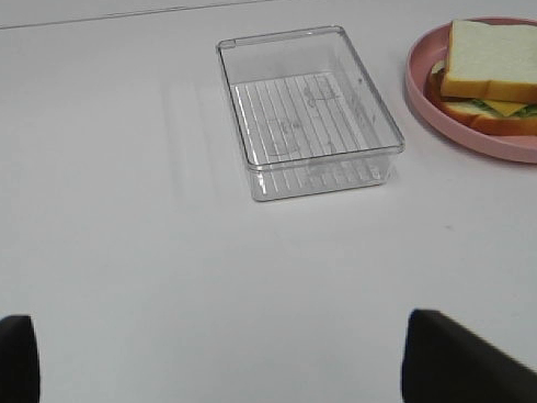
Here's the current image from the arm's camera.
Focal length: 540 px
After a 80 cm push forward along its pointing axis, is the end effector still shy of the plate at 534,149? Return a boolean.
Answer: False
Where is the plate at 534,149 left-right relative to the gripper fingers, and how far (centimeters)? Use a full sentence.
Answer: With respect to the gripper tips, the lateral displacement of the plate at 534,149 is 27.6 cm right.
